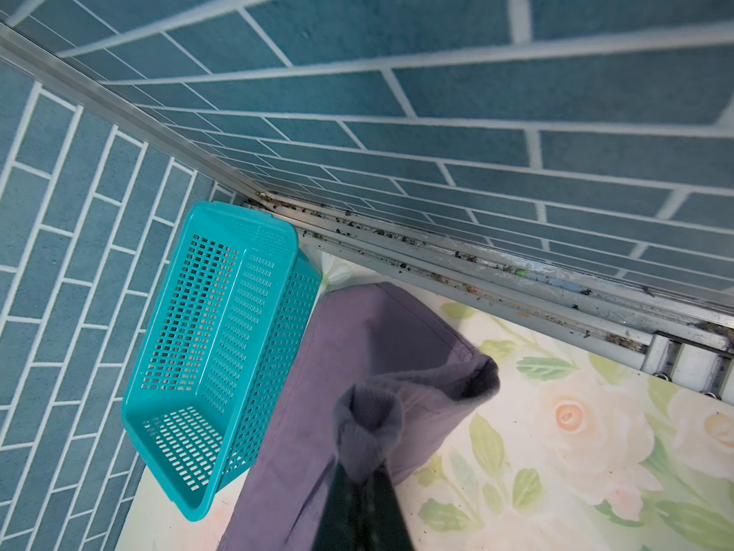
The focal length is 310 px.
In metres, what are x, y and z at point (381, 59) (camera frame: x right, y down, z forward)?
(0.006, -0.094, 0.147)

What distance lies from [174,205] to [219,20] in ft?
1.493

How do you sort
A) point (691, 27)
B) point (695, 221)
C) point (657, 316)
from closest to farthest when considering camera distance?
point (691, 27), point (695, 221), point (657, 316)

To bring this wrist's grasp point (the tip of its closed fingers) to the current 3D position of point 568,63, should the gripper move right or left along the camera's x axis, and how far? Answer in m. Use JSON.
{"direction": "right", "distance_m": 0.075}

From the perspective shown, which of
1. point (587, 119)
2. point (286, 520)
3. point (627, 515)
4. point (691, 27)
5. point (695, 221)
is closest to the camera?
point (691, 27)

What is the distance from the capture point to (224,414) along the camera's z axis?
0.504 meters

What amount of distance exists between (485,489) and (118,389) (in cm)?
61.7

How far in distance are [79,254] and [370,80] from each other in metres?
0.522

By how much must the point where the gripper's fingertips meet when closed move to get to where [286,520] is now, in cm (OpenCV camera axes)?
(-10.5, 25.7, 31.1)

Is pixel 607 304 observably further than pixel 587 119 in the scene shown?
Yes

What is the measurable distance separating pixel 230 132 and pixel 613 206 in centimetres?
36.7

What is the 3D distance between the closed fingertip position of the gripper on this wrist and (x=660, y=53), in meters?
0.149

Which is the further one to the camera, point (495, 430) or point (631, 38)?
point (495, 430)

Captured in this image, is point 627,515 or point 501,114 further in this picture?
point 627,515

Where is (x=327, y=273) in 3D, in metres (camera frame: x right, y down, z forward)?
(-0.059, -0.001, 0.464)

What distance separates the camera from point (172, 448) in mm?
432

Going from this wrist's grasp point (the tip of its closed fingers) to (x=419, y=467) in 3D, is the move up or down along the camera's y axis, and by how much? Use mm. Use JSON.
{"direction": "down", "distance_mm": 144}

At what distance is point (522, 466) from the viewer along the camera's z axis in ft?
0.967

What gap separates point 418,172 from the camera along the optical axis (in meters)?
0.254

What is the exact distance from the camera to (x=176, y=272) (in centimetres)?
49.4

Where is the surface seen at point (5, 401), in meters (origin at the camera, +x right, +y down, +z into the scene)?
(-0.524, 0.169, 0.421)

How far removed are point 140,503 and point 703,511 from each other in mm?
818

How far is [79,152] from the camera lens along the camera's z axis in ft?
1.383

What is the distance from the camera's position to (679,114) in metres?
0.116

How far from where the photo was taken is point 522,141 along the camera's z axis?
6.46 inches

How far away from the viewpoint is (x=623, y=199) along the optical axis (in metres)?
0.178

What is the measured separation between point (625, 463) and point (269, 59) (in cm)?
39.0
